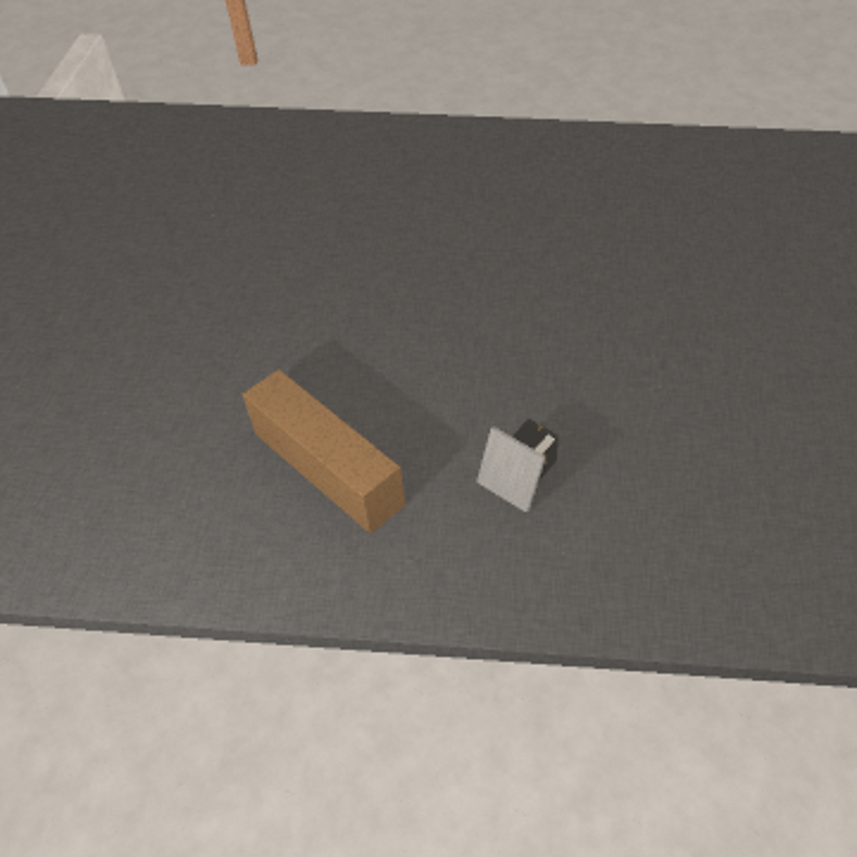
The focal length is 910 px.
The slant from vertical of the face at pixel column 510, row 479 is 22°.
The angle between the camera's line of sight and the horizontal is 51°.
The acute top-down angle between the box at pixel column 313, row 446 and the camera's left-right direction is 46°.
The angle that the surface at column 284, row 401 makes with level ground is 0°.
